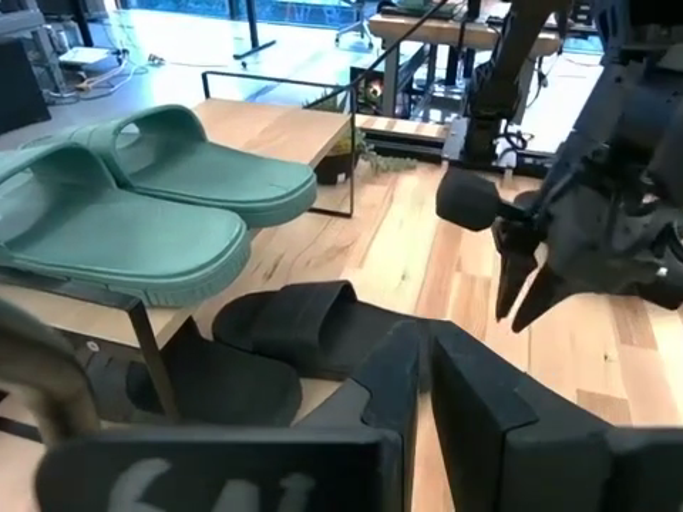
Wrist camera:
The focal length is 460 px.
1. What distance is the point at x=623, y=108 from the camera at in mm? Answer in JSON.
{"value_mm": 241}
2. How far away does the point at x=145, y=241 sit from the point where this was shot in mm? Answer in JSON.
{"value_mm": 311}
3. How far off is the point at x=448, y=374 from whoever took this picture in mm? Answer in JSON.
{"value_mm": 81}
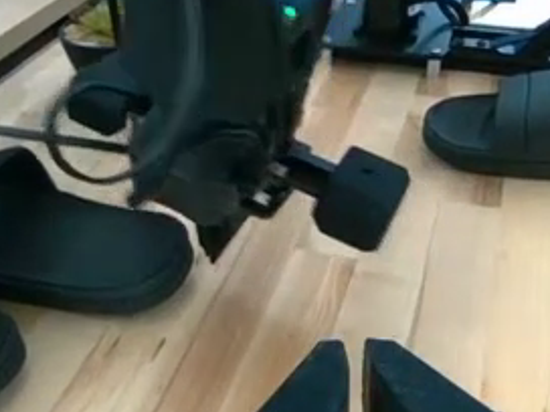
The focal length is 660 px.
4. What distance is the point at x=352, y=324 from the camera at in mm? Answer in JSON.
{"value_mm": 391}
5. How far away does the point at x=290, y=283 sit from the point where this was shot in mm? Answer in JSON.
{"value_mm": 422}
6. How far off is the point at x=39, y=79 from whoever took this picture in mm? Answer in JSON.
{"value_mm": 672}
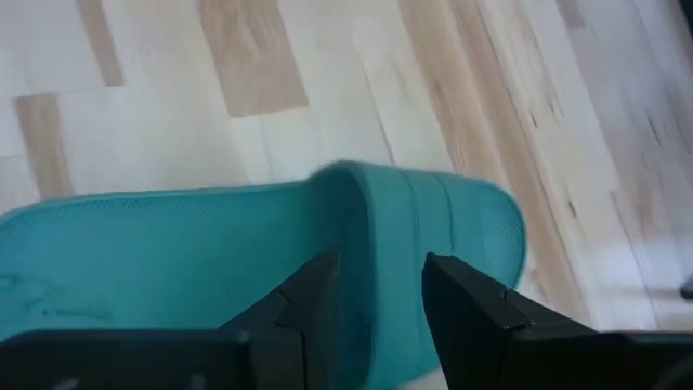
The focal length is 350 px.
7. What distance is the point at x=582, y=75 from the camera at in mm? Answer in JSON.
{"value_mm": 318}
8. How far away does the point at x=428, y=152 sit from the point where this was shot in mm? Answer in JSON.
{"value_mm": 237}
9. How far off is the point at x=178, y=52 from whoever took this picture in mm? Answer in JSON.
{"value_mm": 186}
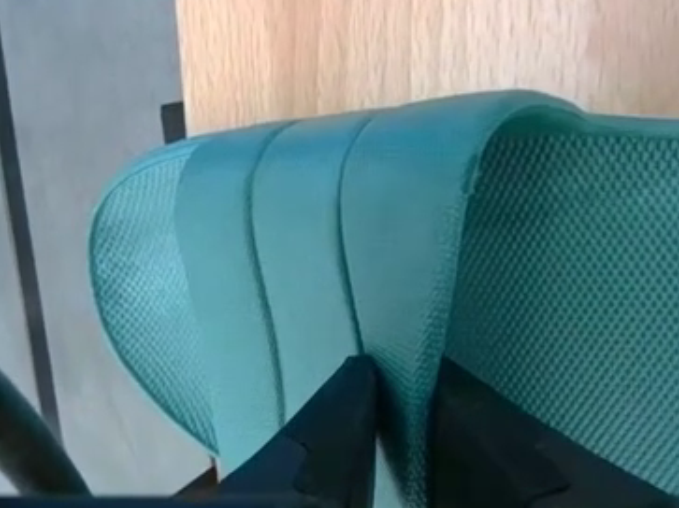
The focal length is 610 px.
10. What distance is the point at x=573, y=84 from the camera at in mm? Answer in JSON.
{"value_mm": 138}
11. How far away does the point at x=588, y=141 sit from the point where this was shot in mm? Answer in JSON.
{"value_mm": 111}
12. How far off is the point at x=326, y=144 from whoever took this picture in mm? Answer in JSON.
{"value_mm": 104}
